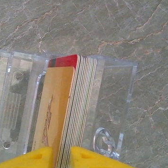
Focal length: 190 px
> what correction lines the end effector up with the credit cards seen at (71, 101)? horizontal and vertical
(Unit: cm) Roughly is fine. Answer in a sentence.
Aligning the claw with the credit cards seen at (71, 101) in the gripper's frame takes 0 cm right and 2 cm up.
